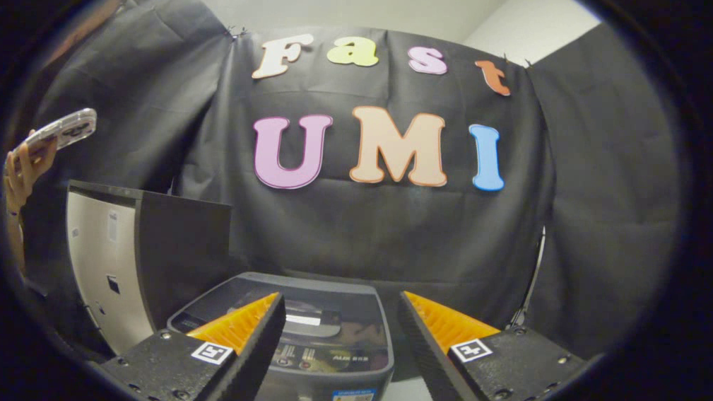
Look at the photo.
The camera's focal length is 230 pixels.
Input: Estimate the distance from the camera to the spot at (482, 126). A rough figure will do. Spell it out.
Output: eighty-two centimetres
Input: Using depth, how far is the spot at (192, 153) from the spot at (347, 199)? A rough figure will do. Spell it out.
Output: sixty-nine centimetres
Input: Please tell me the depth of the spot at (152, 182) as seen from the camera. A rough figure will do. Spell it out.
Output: sixty centimetres
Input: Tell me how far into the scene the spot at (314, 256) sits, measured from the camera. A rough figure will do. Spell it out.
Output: seventy-seven centimetres
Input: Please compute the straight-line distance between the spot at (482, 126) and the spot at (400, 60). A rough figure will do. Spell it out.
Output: fifty centimetres
